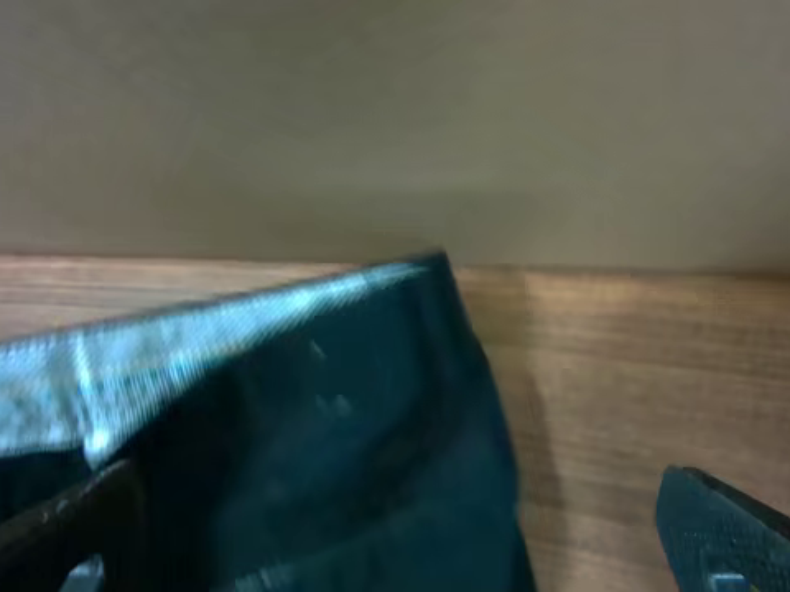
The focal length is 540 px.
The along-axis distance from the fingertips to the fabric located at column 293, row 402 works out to one hundred thirty-four millimetres.
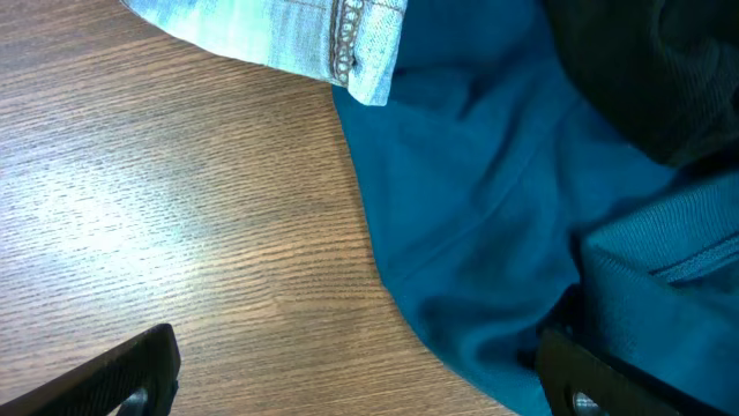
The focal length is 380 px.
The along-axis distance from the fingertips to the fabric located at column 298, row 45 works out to ninety-seven millimetres.
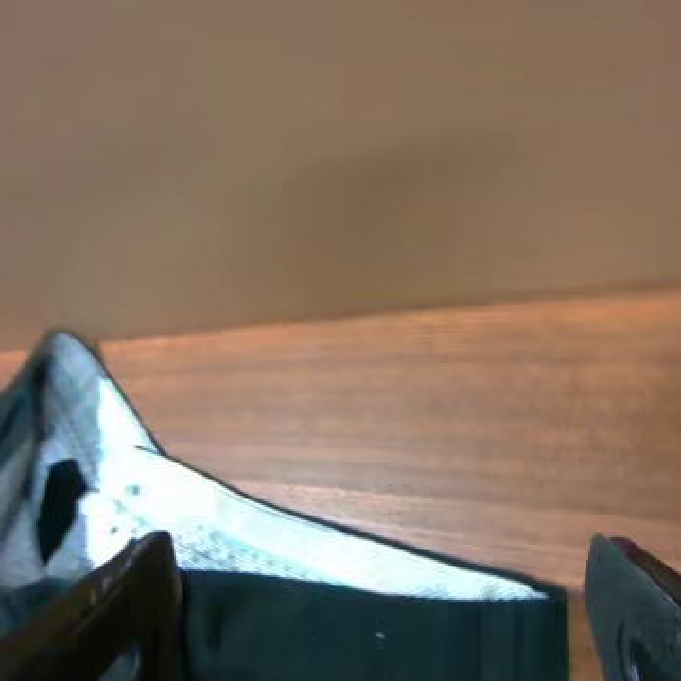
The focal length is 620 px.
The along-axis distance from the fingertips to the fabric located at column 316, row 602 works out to one hundred sixteen millimetres.
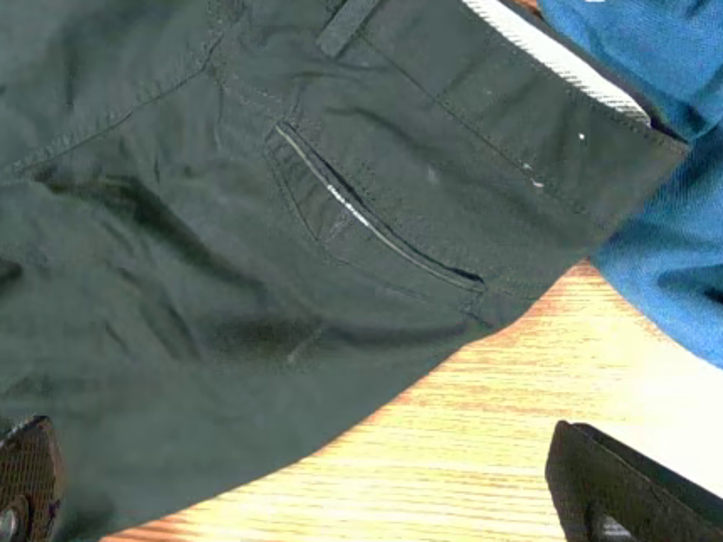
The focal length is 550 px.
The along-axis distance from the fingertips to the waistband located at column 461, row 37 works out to one hundred sixty-five millimetres.
